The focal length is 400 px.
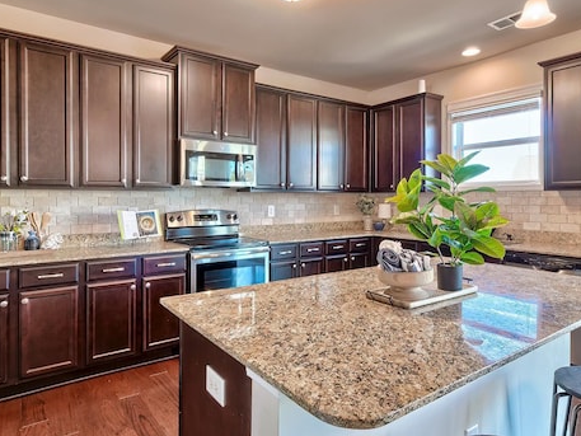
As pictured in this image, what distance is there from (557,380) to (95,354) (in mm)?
2841

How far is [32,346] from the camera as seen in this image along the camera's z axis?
8.76 feet

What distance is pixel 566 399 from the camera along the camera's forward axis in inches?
78.9

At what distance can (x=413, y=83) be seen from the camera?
16.1 ft

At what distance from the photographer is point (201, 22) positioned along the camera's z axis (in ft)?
10.9

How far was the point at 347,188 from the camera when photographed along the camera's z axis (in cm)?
493

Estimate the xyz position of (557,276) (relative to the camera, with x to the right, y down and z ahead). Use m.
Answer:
(1.38, 0.30, 2.06)

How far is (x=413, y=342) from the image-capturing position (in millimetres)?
1145

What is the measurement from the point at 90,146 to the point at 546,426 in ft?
11.3

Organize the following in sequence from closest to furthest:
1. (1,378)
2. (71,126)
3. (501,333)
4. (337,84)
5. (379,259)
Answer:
(501,333), (379,259), (1,378), (71,126), (337,84)

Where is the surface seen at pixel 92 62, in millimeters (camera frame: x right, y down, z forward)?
(-1560, -1219, 3143)

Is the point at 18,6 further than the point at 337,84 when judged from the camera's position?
No

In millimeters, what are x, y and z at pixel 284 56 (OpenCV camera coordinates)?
(-67, -1682, 4162)

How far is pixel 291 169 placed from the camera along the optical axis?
14.6 feet

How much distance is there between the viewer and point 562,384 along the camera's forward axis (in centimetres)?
157

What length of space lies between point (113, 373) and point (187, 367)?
6.16 feet

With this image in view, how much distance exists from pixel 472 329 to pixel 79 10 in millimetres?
3535

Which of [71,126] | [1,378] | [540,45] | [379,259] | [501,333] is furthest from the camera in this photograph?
[540,45]

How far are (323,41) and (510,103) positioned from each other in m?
1.98

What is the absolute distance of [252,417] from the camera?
112 cm

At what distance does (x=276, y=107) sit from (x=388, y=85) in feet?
5.78

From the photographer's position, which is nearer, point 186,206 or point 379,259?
point 379,259
